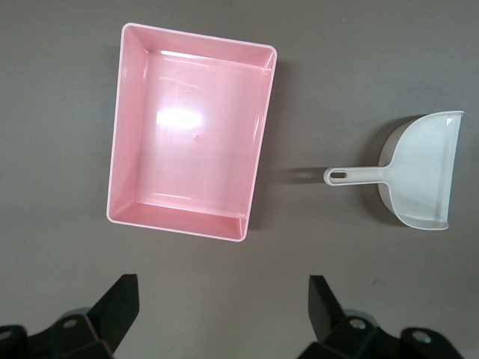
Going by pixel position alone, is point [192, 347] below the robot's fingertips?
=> yes
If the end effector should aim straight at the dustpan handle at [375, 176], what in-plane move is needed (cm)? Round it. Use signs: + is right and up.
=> [25, 4]
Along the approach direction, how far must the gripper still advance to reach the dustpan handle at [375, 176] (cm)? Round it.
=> 36
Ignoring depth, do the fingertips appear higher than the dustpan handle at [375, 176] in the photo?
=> no
